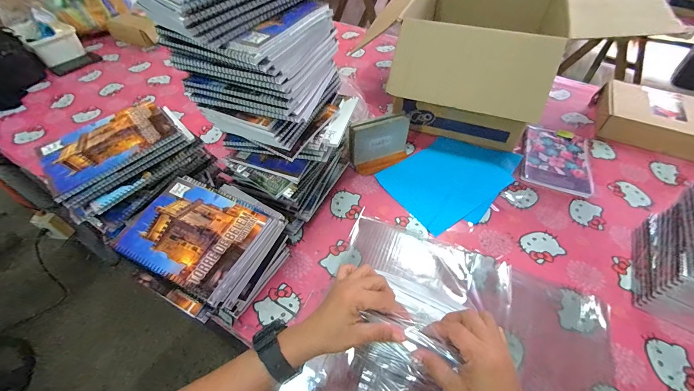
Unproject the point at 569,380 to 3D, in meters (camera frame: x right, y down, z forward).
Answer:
(0.357, 0.296, 0.491)

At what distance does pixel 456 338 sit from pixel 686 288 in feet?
1.531

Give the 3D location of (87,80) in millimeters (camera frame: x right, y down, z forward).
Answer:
(-939, -415, 1109)

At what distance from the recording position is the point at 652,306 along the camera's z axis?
53.7 cm

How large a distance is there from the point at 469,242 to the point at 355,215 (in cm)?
25.4

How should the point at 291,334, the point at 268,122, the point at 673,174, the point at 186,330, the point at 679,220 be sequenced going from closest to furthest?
the point at 291,334 < the point at 268,122 < the point at 679,220 < the point at 673,174 < the point at 186,330

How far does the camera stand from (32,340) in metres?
1.324

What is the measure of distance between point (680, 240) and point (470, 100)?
0.439 meters

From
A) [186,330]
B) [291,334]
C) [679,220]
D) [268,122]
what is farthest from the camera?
[186,330]

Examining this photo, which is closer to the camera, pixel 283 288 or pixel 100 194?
pixel 100 194

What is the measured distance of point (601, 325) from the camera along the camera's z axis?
53.4cm

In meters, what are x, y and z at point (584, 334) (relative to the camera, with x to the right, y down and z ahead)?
(0.410, 0.240, 0.528)

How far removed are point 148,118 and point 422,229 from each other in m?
0.582

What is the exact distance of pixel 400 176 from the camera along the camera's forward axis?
0.774 m

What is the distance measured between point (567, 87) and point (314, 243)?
1.003 m

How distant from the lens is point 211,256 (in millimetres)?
454

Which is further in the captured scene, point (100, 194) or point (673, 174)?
point (673, 174)

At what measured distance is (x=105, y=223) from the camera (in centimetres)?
52.2

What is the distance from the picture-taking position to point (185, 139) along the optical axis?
21.34 inches

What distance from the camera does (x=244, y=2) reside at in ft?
1.218

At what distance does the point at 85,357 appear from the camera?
1312 millimetres

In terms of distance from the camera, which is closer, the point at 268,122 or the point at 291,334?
the point at 291,334

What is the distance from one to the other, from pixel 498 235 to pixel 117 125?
777 millimetres
